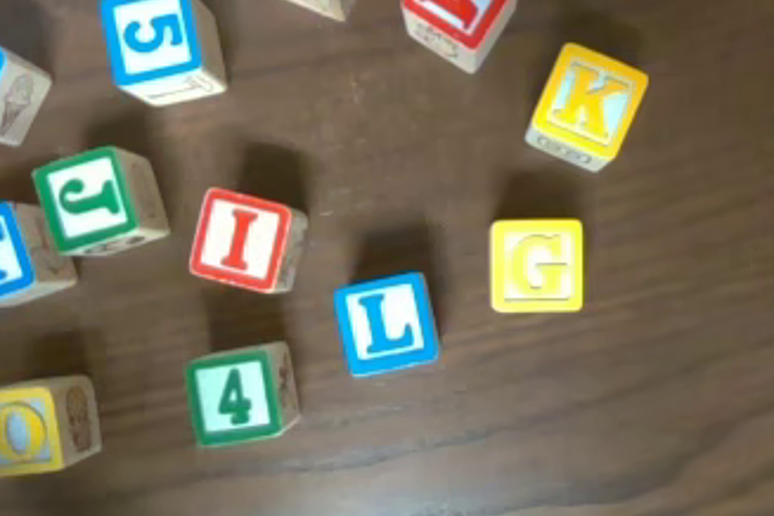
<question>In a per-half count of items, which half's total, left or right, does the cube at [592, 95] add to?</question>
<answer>right</answer>
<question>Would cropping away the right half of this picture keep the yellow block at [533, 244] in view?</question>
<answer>no</answer>
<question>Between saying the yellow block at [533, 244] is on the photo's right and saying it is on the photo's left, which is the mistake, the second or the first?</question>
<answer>the second</answer>
